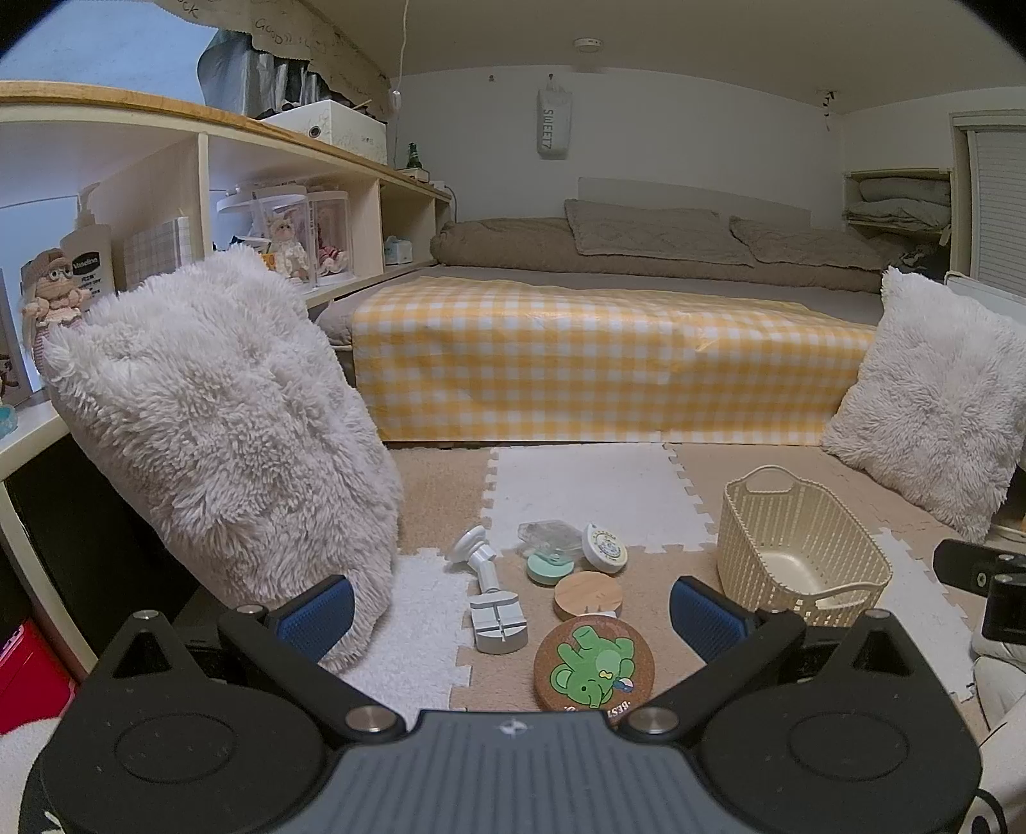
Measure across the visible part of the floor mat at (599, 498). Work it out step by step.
Real span ≈ 29.7 cm
Opposite edges: (485, 498), (699, 498)
Span in the image = 699 - 485 = 214 px
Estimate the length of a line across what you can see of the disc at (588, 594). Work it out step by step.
Real span ≈ 6.6 cm
Opposite edges: (554, 596), (622, 593)
Span in the image = √((622 - 554)² + (596 - 593)²) = 68 px
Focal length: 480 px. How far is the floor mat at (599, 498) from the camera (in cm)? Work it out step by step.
Depth = focal length · real span / span in the image = 480 · 29.7 / 214 = 66.6 cm
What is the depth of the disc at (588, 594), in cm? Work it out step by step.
Depth = focal length · real span / span in the image = 480 · 6.6 / 68 = 46.6 cm
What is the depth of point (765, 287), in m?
1.595
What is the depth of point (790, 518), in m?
0.479
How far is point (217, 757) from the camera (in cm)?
4.5
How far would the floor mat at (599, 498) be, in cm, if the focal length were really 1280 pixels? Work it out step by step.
Depth = focal length · real span / span in the image = 1280 · 29.7 / 214 = 177.6 cm
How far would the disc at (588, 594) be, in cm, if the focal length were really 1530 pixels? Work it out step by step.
Depth = focal length · real span / span in the image = 1530 · 6.6 / 68 = 148.5 cm
